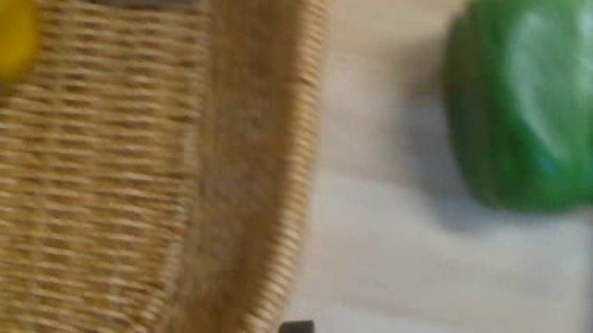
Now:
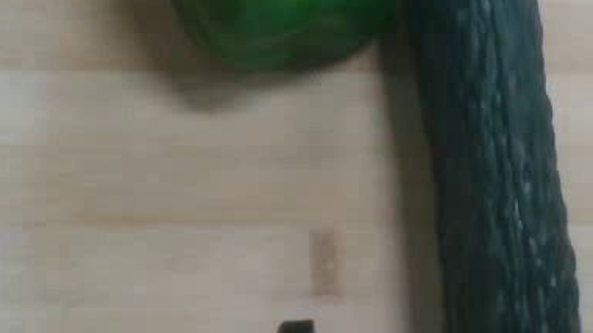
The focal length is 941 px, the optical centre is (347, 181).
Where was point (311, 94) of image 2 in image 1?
[542, 235]
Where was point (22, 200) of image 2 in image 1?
[309, 278]
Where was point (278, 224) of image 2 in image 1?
out of view
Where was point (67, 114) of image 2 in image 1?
[351, 215]
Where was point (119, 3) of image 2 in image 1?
[403, 129]
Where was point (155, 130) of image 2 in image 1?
[415, 241]
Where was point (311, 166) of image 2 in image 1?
[531, 295]
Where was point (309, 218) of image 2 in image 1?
out of view
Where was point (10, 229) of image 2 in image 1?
[297, 298]
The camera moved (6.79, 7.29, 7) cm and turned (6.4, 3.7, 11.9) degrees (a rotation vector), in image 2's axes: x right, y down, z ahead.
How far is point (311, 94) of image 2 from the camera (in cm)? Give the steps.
In image 1: (542, 235)
Lens distortion: small
Corrected for the turn = (542, 235) rotated by (-6.4, -3.7, -11.9) degrees = (499, 304)
Parallax in y = 304 - 94 = 210 px
Pixels from centre = 304 - 181 = 123 px
Depth = (focal length * move down - pixels from centre * move ahead) / parallax = (941 * 7.29 - 123 * 7) / 210 = (6859.89 - 861) / 210 = 5998.89 / 210 = 28.6 cm
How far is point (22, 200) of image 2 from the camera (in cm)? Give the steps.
In image 1: (309, 278)
Lens distortion: small
Corrected for the turn = (309, 278) rotated by (-6.4, -3.7, -11.9) degrees = (279, 398)
Parallax in x = 279 - 22 = 257 px
Pixels from centre = 279 - 347 = -68 px
Depth = (focal length * move right - pixels from centre * move ahead) / parallax = (941 * 6.79 - (-68) * 7) / 257 = (6389.39 - (-476)) / 257 = 6865.39 / 257 = 26.7 cm
